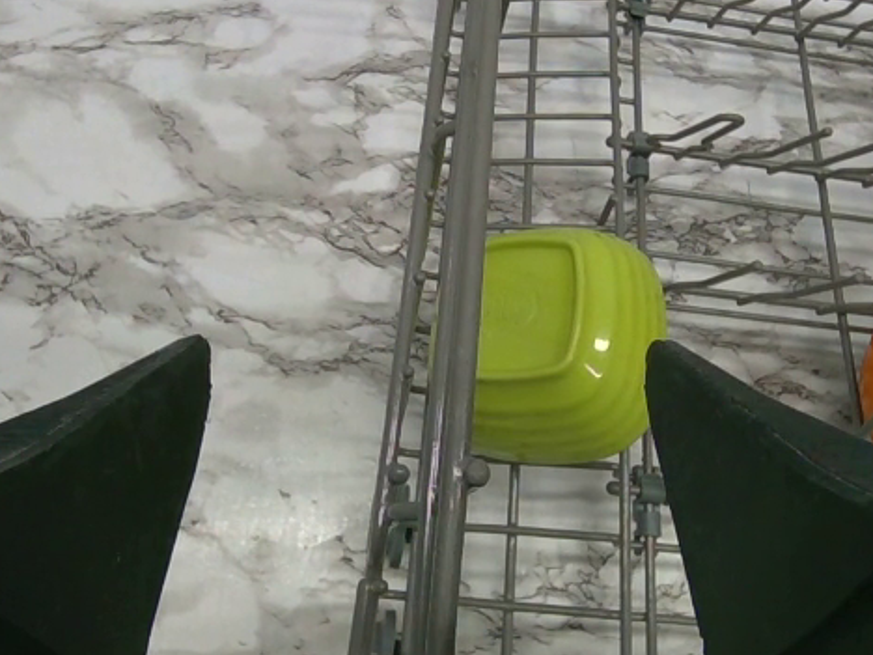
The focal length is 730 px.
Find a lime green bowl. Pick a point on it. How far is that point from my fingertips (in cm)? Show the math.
Where the fingertips would meet: at (426, 357), depth ≈ 14.9 cm
Lime green bowl: at (571, 297), depth ≈ 27.8 cm
Ahead = object depth − fingertip depth = 27.8 − 14.9 = 12.9 cm
Right of the fingertips ≈ 4.9 cm
Down from the fingertips ≈ -0.6 cm
Straight-line distance = √(ahead² + right² + down²) = √(12.9² + 4.9² + (-0.6)²) = 13.8 cm
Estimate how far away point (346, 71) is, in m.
0.46
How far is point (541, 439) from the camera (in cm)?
28.5
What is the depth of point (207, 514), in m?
0.34
